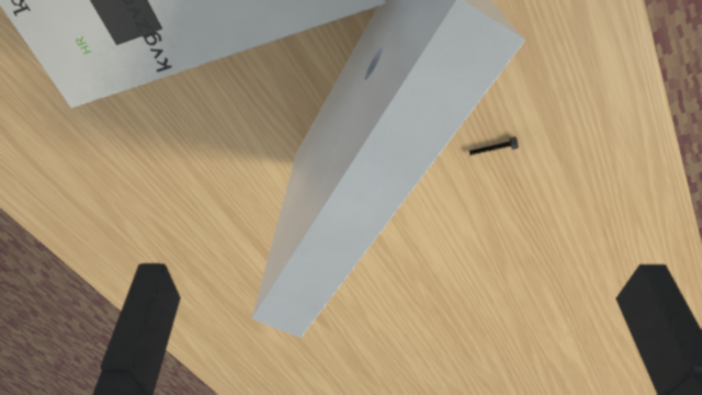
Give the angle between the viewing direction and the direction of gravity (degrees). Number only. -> 34
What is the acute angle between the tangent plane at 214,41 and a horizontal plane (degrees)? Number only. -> 0
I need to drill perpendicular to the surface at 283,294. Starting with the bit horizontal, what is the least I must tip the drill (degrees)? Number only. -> 90
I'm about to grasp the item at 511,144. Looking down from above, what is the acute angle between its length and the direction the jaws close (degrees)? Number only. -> 16
